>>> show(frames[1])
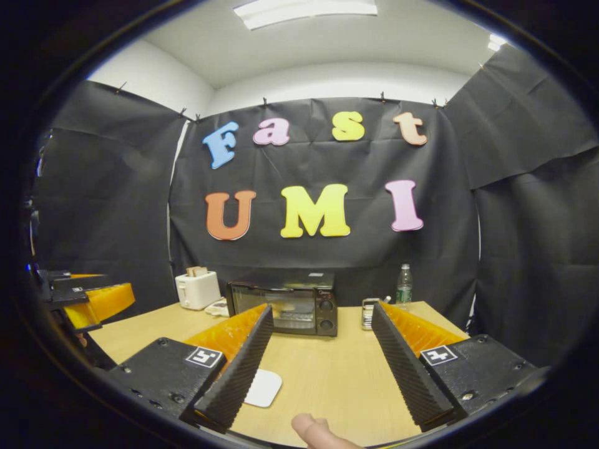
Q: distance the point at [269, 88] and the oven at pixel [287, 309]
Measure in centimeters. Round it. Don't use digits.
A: One hundred seventy centimetres
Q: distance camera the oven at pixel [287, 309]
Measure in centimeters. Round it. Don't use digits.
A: Fifty-five centimetres
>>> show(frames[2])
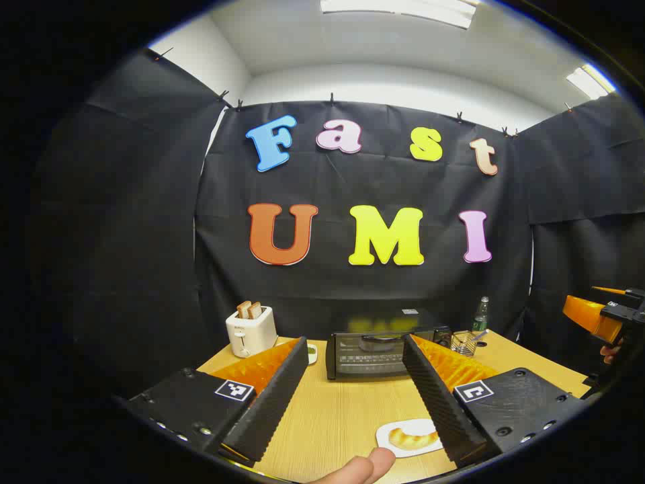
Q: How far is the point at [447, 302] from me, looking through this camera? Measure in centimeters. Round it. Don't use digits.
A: Eighty-one centimetres
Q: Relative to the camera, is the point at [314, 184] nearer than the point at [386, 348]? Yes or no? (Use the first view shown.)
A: No
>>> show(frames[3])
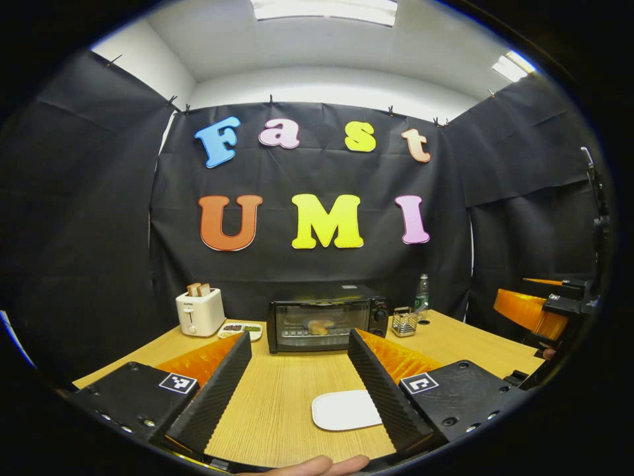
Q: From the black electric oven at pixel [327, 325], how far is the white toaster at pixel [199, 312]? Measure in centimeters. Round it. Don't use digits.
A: Thirty-nine centimetres
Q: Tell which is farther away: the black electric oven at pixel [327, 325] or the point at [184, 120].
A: The point at [184, 120]
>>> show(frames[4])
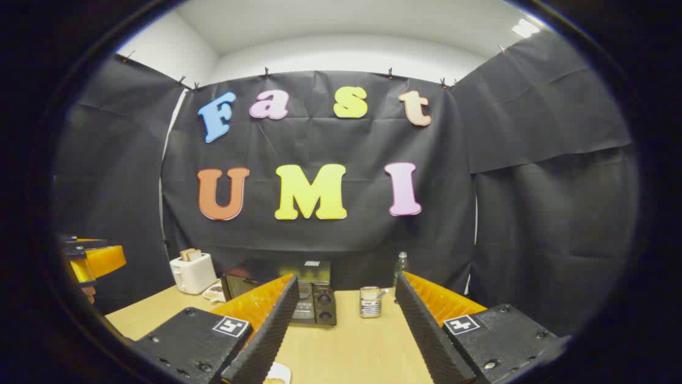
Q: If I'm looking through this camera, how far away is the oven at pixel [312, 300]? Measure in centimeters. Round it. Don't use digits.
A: Forty-six centimetres
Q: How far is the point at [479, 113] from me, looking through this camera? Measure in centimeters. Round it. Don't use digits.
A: Eighty-seven centimetres
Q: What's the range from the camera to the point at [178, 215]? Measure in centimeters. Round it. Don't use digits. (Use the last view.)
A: Seventy-eight centimetres
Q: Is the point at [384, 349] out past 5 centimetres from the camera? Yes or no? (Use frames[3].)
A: Yes
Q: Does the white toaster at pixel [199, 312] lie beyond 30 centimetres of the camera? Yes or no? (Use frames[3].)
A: Yes
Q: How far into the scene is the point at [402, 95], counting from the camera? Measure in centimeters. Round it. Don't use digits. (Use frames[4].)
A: One hundred seven centimetres
